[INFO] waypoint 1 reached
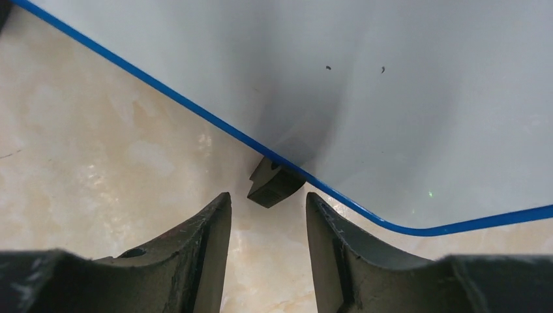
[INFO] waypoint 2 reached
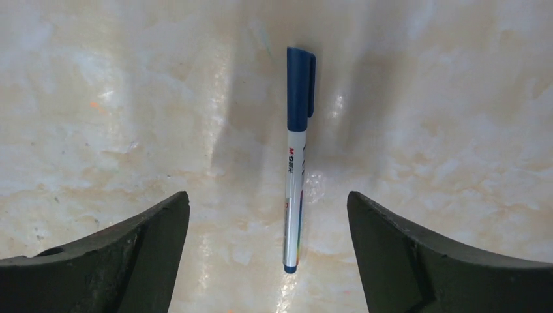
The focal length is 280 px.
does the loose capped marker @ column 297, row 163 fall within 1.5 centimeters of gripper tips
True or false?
false
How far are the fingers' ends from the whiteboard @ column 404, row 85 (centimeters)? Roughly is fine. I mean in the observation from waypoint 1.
approx 9 centimeters
